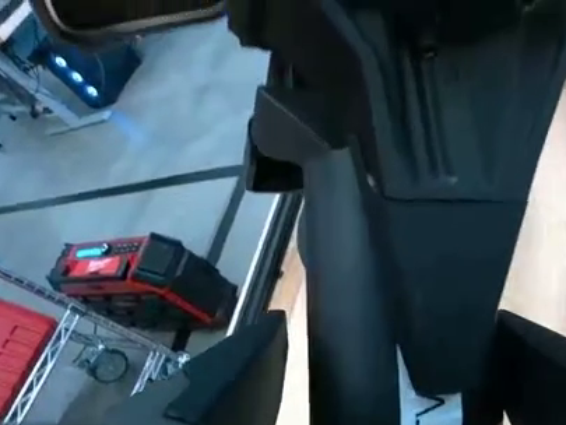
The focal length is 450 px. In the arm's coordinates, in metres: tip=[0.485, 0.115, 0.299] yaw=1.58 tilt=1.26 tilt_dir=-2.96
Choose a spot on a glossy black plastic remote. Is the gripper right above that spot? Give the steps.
Glossy black plastic remote: at (355, 361)
Going straight down, the gripper lands at: (392, 333)
Error right in the picture ~ -0.002 m
Error up in the picture ~ -0.018 m
Picture right, in the arm's axes = (cos(yaw), sin(yaw)) = (cos(1.58), sin(1.58)) = (-0.009, 1.000)
Picture up, in the arm's axes = (-sin(yaw), cos(yaw)) = (-1.000, -0.009)
Move = error right * picture right + error up * picture up = -0.002 * (-0.009, 1.000) + (-0.018) * (-1.000, -0.009) = (0.018, -0.002) m
Goal = tip + move = (0.485, 0.115) + (0.018, -0.002) = (0.503, 0.113) m
Length of the move = sqrt(0.018**2 + (-0.002)**2) = 0.018 m
Lined up (within 0.02 m)? 0.018 < 0.02, so yes
